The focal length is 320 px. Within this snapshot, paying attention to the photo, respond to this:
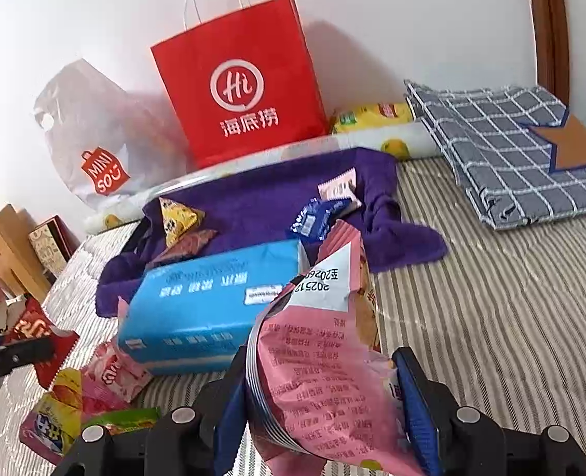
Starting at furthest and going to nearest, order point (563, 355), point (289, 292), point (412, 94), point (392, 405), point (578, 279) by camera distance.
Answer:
point (412, 94) → point (578, 279) → point (563, 355) → point (289, 292) → point (392, 405)

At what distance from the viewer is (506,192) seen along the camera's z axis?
0.901ft

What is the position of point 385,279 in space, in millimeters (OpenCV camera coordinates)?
(81, 36, 273)

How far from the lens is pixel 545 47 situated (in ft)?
1.27

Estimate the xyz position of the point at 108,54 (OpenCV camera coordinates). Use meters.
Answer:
(-0.396, -0.396, 0.512)

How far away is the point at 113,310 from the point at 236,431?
0.33 m

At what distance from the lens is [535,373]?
0.16 meters

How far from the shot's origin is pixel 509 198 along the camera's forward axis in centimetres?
26.8

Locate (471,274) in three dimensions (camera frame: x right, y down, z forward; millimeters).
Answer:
(154, 29, 246)

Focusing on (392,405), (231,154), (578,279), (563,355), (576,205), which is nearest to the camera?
(392,405)

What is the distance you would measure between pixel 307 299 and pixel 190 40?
18.33 inches

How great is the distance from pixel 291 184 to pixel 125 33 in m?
0.49

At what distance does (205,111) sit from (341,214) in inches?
11.87

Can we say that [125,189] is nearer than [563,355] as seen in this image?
No

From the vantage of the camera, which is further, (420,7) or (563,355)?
(420,7)

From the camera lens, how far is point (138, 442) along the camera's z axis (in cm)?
6.5

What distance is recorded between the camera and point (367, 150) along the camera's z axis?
0.41 meters

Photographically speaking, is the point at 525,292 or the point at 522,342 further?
the point at 525,292

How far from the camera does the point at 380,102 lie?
55.2 cm

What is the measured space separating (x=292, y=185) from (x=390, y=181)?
0.458 feet

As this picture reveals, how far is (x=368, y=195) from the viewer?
0.32m

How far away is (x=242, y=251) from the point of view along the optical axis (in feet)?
0.86

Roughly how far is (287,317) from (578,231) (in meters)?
0.34
